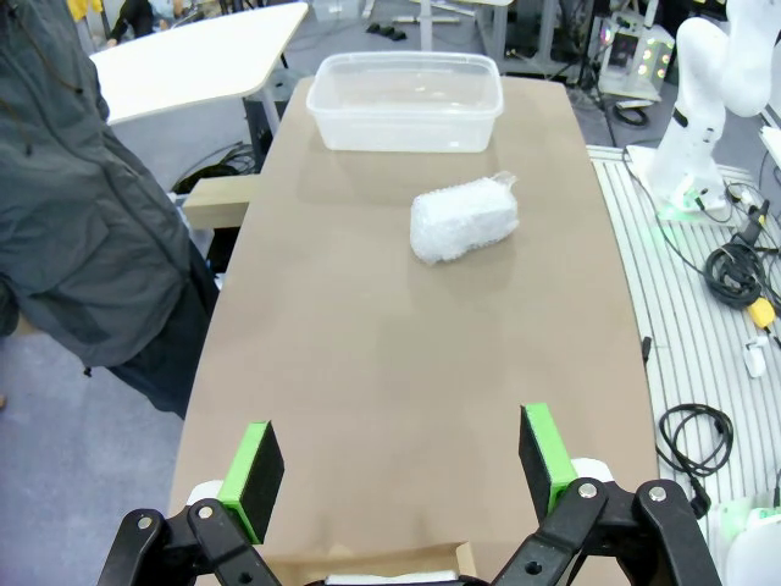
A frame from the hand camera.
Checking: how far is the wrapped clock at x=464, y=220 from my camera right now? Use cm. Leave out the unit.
57.2
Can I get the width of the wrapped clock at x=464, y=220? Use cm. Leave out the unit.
9.1
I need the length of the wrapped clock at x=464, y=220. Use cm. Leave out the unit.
15.4
